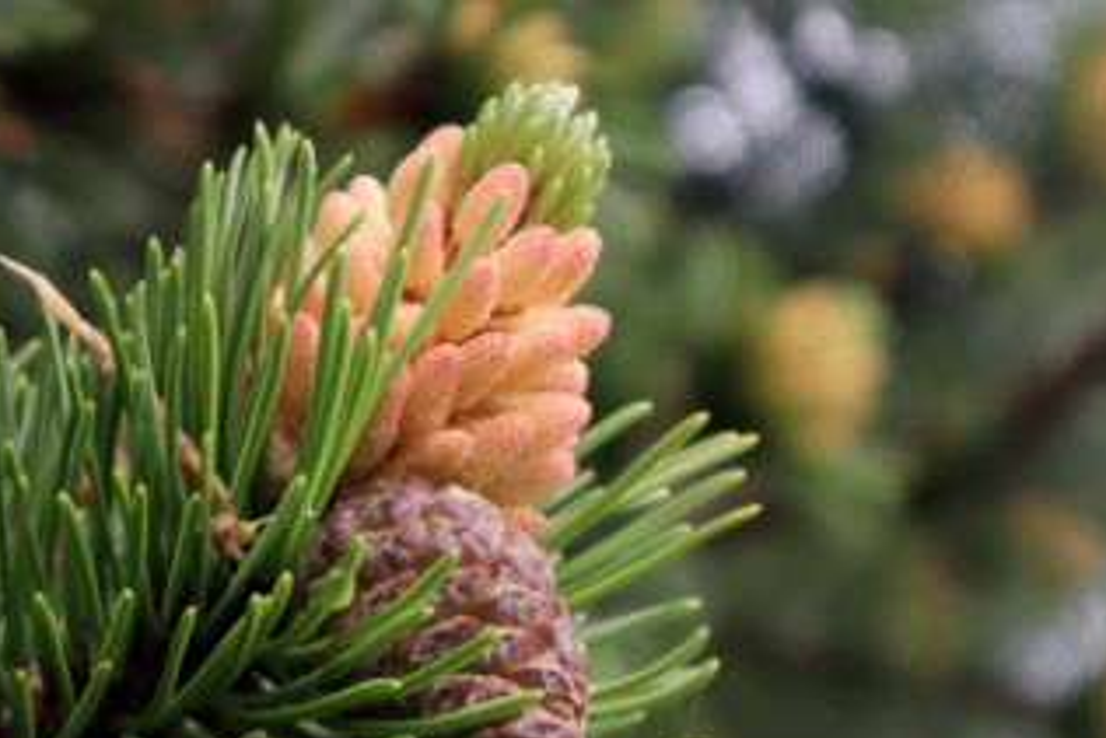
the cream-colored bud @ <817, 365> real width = 2.5cm
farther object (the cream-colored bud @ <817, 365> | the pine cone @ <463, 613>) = the cream-colored bud
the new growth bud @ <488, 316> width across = 3.0cm
